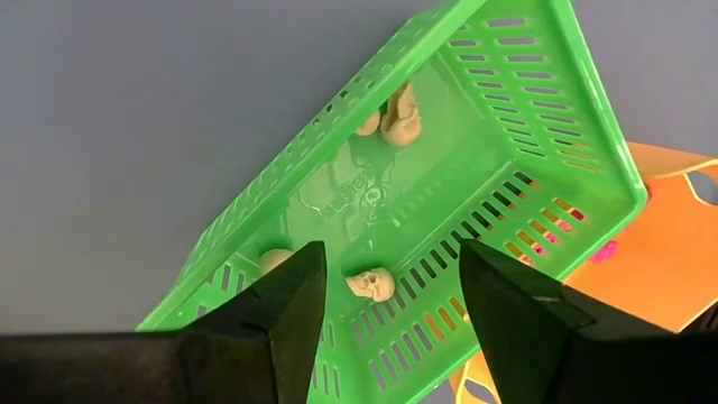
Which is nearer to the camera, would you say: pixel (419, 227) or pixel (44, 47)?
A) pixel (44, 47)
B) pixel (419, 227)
A) pixel (44, 47)
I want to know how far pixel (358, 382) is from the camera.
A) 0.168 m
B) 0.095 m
A) 0.168 m
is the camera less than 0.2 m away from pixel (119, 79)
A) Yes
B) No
A) Yes
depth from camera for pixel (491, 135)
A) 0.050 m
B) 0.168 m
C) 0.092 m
B) 0.168 m
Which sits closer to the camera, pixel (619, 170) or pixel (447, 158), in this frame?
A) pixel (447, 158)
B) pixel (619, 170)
B) pixel (619, 170)
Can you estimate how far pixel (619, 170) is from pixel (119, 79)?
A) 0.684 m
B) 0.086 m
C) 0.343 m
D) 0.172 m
D) 0.172 m
